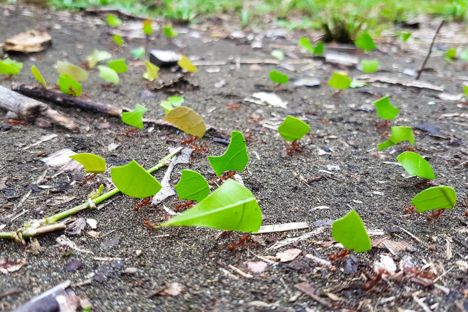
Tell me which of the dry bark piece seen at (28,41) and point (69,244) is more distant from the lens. the dry bark piece seen at (28,41)
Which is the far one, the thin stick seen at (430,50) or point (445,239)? the thin stick seen at (430,50)
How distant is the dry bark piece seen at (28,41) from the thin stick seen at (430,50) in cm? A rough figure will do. approximately 36 cm
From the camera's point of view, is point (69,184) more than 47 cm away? no
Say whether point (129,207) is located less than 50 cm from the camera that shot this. yes
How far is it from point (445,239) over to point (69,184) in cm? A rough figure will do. approximately 20 cm
